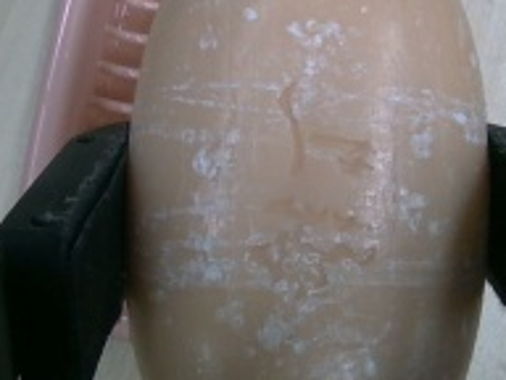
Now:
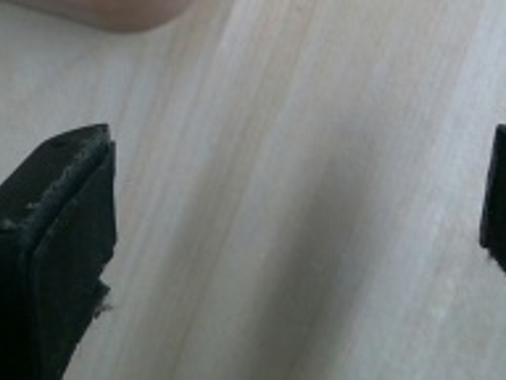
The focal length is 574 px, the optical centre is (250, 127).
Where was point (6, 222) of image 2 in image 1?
on the gripper
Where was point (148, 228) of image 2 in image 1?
out of view
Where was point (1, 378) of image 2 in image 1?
on the gripper
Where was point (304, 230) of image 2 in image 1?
out of view
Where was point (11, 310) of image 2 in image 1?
on the gripper
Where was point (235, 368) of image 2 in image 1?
out of view
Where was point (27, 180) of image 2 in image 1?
on the gripper
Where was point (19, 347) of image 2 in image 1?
on the gripper
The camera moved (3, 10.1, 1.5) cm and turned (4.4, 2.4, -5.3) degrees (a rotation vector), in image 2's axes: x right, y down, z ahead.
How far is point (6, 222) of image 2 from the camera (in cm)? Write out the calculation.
In image 1: it moves with the camera, so can't triangulate
Depth by eye ≈ 6.7 cm
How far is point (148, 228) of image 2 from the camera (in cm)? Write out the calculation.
In image 1: out of view, so can't triangulate
Depth by eye ≈ 13.9 cm
